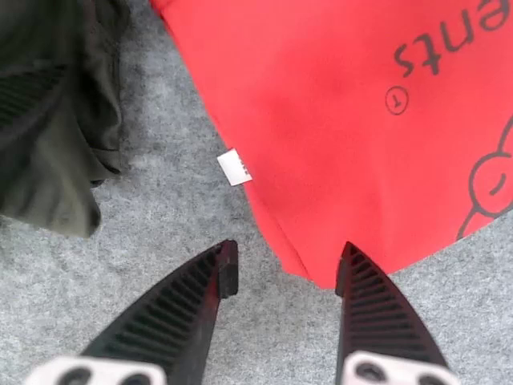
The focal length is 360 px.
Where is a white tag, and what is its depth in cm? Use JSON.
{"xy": [234, 168], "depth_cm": 15.0}
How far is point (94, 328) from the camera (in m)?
0.214
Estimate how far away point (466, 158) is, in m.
0.154
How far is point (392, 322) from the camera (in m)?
0.090
